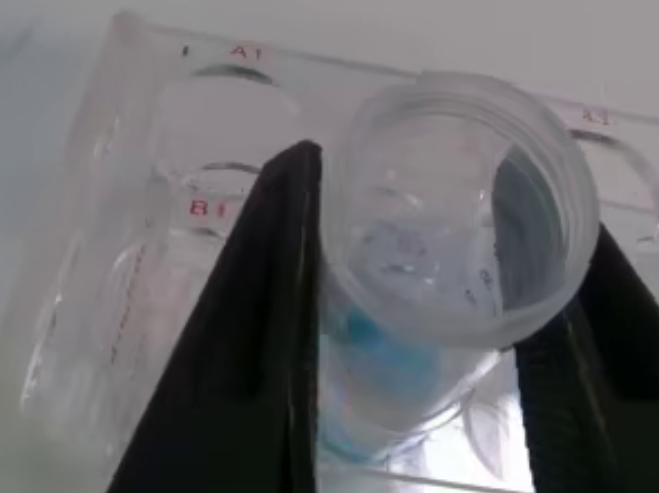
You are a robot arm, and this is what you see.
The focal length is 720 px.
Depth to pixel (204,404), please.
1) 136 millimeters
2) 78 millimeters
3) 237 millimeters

2

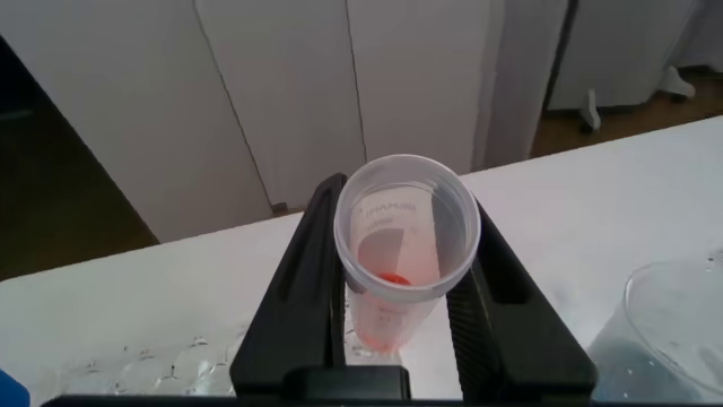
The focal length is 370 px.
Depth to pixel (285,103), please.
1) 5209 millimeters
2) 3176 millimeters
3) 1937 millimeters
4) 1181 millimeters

4

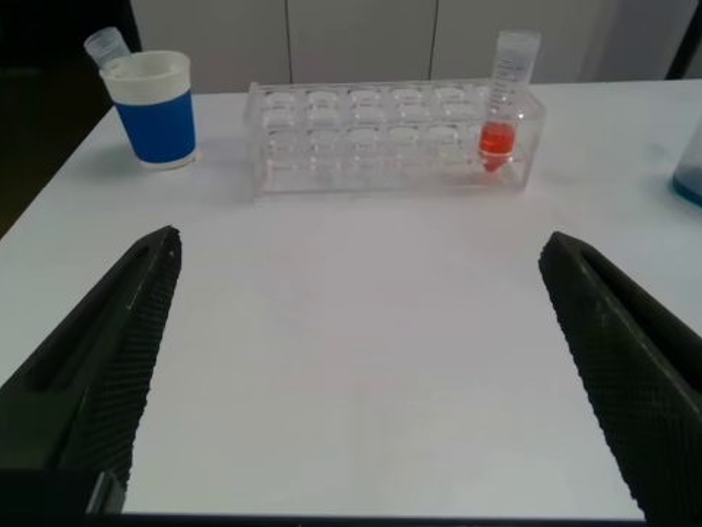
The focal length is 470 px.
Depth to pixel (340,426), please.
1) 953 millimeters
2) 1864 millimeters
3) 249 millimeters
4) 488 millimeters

3

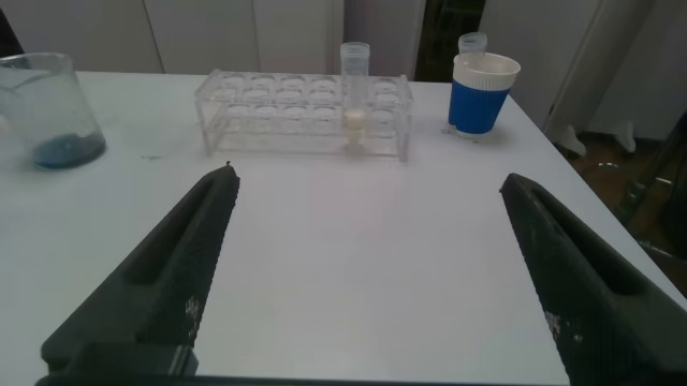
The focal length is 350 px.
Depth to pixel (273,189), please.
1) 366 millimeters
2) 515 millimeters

1

